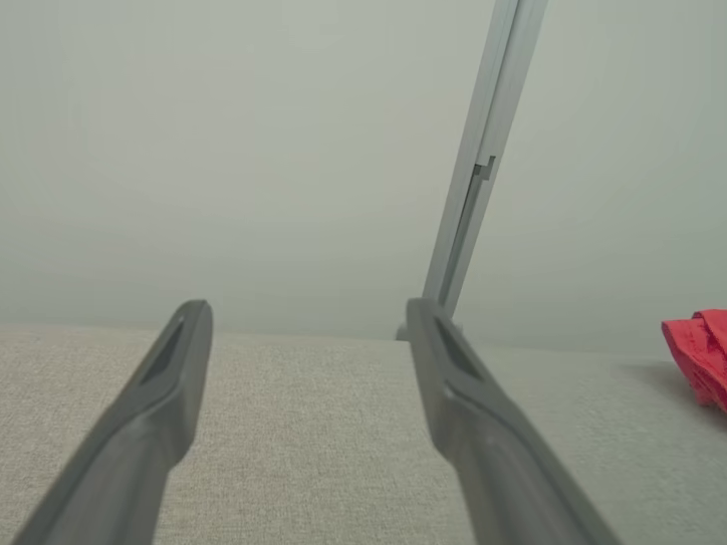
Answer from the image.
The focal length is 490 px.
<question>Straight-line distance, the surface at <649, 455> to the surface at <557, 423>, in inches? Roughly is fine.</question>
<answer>The estimated distance from the surface at <557, 423> to the surface at <649, 455> is 2 in.</answer>
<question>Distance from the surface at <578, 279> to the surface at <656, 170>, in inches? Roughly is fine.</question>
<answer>The real-world distance between the surface at <656, 170> and the surface at <578, 279> is approximately 8 in.</answer>
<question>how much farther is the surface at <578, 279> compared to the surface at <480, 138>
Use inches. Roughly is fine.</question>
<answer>Along the optical axis, the surface at <578, 279> is offset behind the surface at <480, 138> by 6 in.</answer>
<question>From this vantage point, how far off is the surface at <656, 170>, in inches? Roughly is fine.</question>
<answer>Along the camera's viewing axis, the surface at <656, 170> is 30 in out.</answer>
